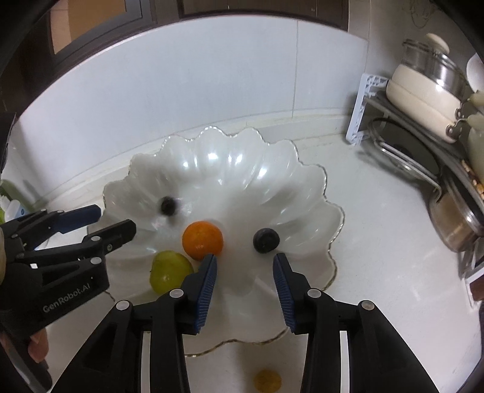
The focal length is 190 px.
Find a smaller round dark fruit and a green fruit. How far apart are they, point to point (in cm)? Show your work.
Smaller round dark fruit: at (266, 239), depth ≈ 19.5 cm
Green fruit: at (170, 267), depth ≈ 15.6 cm
Gap in the image plane ≈ 9.4 cm
Depth gap = 19.5 - 15.6 = 3.9 cm
Total distance = √(gap in the image plane² + depth gap²) = √(9.4² + 3.9²) = 10.2 cm
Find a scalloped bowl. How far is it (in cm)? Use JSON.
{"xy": [242, 183], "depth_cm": 26.6}
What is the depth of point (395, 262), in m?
0.189
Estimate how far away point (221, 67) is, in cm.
21.9
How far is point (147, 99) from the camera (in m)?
0.218
